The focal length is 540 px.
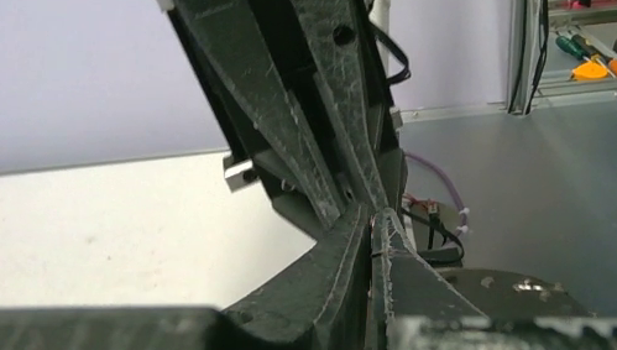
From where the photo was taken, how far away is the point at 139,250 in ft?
2.29

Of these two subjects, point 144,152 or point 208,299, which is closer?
point 208,299

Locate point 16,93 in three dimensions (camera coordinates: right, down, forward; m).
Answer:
(-0.453, -0.130, 0.911)

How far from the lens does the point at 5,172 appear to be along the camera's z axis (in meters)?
0.93

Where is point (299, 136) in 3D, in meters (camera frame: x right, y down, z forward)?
(-0.002, -0.012, 0.175)

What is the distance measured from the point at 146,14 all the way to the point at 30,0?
0.530 ft

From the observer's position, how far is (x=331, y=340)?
0.07 meters

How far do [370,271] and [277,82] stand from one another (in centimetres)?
8.3

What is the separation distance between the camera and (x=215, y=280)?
63.0 centimetres

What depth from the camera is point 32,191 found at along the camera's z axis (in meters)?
0.86

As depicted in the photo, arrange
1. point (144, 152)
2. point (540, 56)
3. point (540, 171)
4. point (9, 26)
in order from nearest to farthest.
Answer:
1. point (540, 171)
2. point (540, 56)
3. point (9, 26)
4. point (144, 152)

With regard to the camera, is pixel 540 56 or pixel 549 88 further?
pixel 549 88

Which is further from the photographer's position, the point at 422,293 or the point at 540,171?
the point at 540,171

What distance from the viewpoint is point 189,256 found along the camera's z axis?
2.209ft

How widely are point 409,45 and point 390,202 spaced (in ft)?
2.27

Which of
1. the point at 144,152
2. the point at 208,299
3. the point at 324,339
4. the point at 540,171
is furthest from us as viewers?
the point at 144,152

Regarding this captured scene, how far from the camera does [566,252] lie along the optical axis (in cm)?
56.8

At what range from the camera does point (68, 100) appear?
0.91 metres

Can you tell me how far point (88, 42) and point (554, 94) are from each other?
29.66 inches

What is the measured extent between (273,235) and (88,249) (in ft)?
0.77

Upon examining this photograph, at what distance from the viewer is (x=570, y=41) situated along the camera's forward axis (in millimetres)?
1064

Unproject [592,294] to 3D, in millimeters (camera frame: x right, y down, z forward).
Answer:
(290, 123, 513)

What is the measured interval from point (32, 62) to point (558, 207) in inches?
31.45
